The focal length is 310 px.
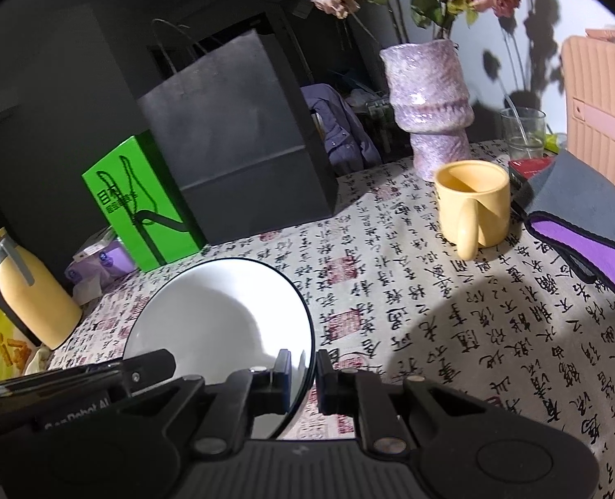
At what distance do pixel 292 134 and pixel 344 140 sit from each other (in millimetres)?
710

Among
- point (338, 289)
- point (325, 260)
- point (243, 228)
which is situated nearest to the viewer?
point (338, 289)

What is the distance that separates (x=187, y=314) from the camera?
0.548ft

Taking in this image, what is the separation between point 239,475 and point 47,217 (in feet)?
11.407

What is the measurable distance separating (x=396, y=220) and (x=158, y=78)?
3.480 meters

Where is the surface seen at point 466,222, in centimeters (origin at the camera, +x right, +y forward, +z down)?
(16.2, 28.3, -3.2)

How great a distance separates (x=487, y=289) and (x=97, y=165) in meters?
0.687

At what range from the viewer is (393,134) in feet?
6.007

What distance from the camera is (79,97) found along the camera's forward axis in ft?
6.709

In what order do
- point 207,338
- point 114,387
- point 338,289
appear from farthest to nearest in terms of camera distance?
1. point 338,289
2. point 207,338
3. point 114,387

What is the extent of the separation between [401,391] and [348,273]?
30.4 cm

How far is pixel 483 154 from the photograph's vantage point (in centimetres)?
53.6

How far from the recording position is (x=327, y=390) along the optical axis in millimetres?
92

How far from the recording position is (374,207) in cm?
49.8

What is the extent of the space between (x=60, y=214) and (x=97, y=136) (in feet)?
2.983

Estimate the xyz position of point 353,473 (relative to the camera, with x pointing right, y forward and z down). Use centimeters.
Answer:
(0.9, 4.5, 4.1)

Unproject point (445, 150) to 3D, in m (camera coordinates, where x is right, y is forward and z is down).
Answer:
(0.228, 0.456, -0.170)

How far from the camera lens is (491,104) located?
0.766m

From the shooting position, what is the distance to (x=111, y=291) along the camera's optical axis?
2.068 feet

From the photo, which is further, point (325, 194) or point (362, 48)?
point (362, 48)

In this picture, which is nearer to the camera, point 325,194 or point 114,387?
point 114,387

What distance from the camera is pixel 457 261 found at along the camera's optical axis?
1.077ft
